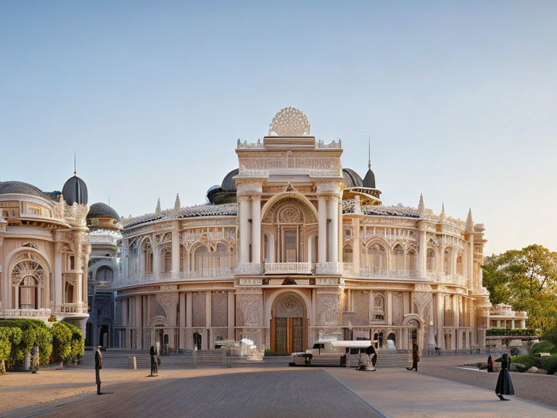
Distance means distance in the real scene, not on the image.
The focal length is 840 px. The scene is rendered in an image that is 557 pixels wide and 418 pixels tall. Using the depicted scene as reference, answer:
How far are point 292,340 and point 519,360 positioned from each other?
84.0 feet

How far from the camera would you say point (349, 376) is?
1852 inches

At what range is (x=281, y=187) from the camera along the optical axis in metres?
72.5

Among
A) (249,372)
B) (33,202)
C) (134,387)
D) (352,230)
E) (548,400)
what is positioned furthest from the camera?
(352,230)

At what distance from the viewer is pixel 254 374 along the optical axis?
161 feet

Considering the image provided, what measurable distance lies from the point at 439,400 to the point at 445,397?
5.11 feet

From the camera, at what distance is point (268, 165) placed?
73.5 meters

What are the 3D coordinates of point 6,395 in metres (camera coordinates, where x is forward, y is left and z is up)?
(36.43, 11.67, -8.01)

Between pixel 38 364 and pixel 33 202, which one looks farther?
pixel 33 202

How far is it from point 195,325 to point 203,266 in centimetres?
550

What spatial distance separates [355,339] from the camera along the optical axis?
73.3m

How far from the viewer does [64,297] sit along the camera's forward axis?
67838 mm

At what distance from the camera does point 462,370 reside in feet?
170

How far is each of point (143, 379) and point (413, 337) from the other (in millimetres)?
38078

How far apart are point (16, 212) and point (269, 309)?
21.7 meters

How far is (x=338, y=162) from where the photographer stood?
241 ft

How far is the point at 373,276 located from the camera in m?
76.9

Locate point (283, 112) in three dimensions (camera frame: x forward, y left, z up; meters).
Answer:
(75.57, -0.43, 8.61)

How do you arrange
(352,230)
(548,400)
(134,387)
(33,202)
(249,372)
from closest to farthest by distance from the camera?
(548,400) < (134,387) < (249,372) < (33,202) < (352,230)

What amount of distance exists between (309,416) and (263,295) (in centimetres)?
4411

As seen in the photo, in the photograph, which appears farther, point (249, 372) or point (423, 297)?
point (423, 297)

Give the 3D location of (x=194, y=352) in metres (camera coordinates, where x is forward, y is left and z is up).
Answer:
(60.18, 6.01, -10.20)

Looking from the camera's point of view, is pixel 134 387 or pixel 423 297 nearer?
pixel 134 387
